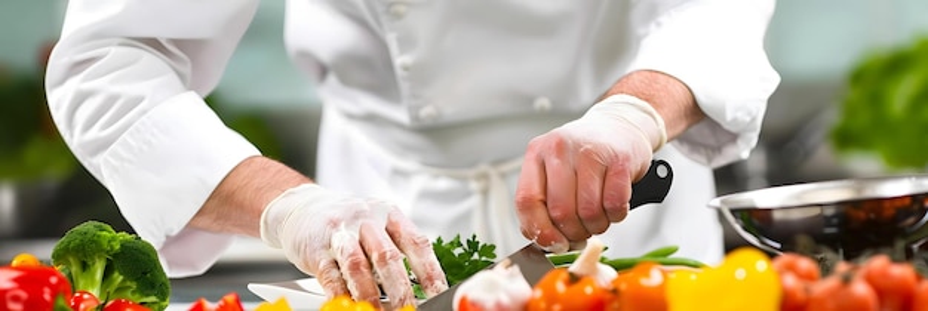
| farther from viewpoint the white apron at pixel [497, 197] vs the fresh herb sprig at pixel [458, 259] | the white apron |
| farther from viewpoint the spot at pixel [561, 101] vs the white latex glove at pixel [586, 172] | the spot at pixel [561, 101] |
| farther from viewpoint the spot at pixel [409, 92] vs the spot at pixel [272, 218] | the spot at pixel [409, 92] |
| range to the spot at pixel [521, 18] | 6.5 feet |
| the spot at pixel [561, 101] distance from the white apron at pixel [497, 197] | 0.4 feet |
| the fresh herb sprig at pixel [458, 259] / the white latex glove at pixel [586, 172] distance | 0.4 feet |
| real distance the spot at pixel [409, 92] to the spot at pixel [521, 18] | 0.4 feet |
